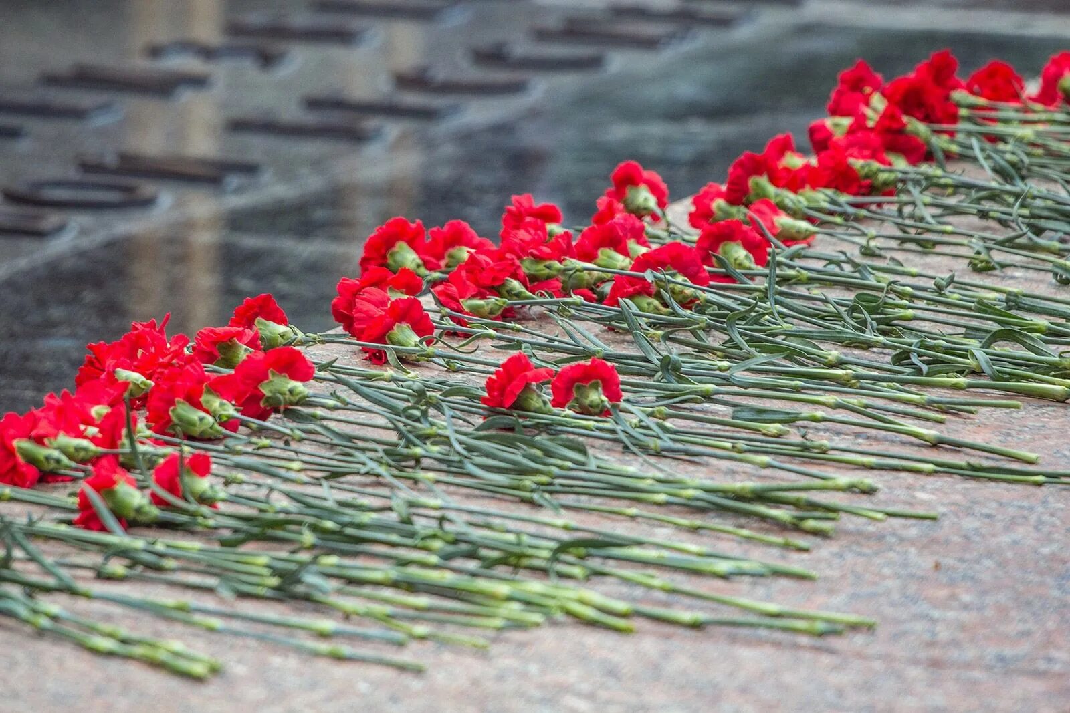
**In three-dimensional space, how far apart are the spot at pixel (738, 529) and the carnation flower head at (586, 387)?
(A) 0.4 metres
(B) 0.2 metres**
B

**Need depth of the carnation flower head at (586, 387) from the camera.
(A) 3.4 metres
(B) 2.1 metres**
B

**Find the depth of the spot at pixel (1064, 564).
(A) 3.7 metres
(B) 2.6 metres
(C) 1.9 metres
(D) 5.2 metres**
C

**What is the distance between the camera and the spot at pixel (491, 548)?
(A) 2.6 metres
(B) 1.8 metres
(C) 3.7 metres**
B

